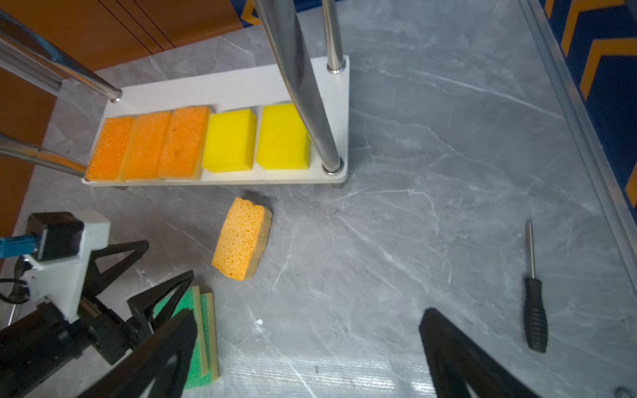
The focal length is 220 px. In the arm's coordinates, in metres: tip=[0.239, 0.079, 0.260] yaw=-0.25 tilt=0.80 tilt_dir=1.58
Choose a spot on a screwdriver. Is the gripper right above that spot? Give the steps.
Screwdriver: pixel (536, 326)
Spot straight below the gripper: (352, 281)
Gap right in the picture ≈ 0.205 m
Gap up in the picture ≈ -0.045 m
Picture right, in the arm's axes = (cos(yaw), sin(yaw)) = (cos(-0.25), sin(-0.25)) = (0.969, -0.247)
Picture up, in the arm's axes = (-sin(yaw), cos(yaw)) = (0.247, 0.969)
Move = gap right × picture right + gap up × picture up = 0.205 × (0.969, -0.247) + (-0.045) × (0.247, 0.969) = (0.188, -0.094) m
Goal = tip + move = (0.239, 0.079) + (0.188, -0.094) = (0.427, -0.015) m
Distance to move = √(0.188² + (-0.094)²) = 0.210 m
Lined up (within 0.02 m)? 0.210 ≥ 0.02, so no
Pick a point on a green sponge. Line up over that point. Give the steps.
Green sponge: pixel (191, 300)
Spot straight below the gripper: (352, 281)
Gap right in the picture ≈ -0.238 m
Gap up in the picture ≈ -0.025 m
Picture right, in the arm's axes = (cos(yaw), sin(yaw)) = (cos(-0.25), sin(-0.25)) = (0.969, -0.247)
Picture up, in the arm's axes = (-sin(yaw), cos(yaw)) = (0.247, 0.969)
Move = gap right × picture right + gap up × picture up = -0.238 × (0.969, -0.247) + (-0.025) × (0.247, 0.969) = (-0.237, 0.035) m
Goal = tip + move = (0.239, 0.079) + (-0.237, 0.035) = (0.002, 0.114) m
Distance to move = √((-0.237)² + 0.035²) = 0.240 m
Lined up before the move (within 0.02 m)? 0.240 ≥ 0.02, so no
